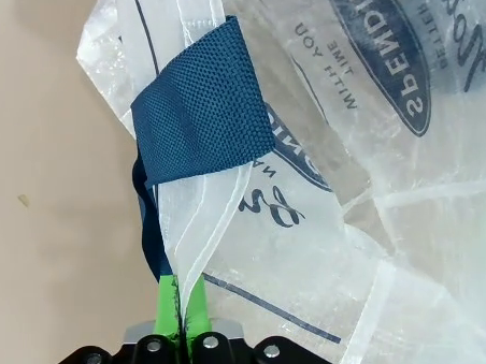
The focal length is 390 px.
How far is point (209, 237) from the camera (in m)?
0.13
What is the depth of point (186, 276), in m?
0.13
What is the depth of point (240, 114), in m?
0.10
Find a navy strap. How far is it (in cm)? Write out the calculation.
Pixel: (201, 115)
Endpoints: (177, 56), (213, 171)
Size in the image = sqrt((213 - 177)^2 + (171 - 56)^2) = 121 px
True size: about 3.7 cm
Distance = focal length * true size / size in the image = 390 * 3.7 / 121 = 11.9 cm
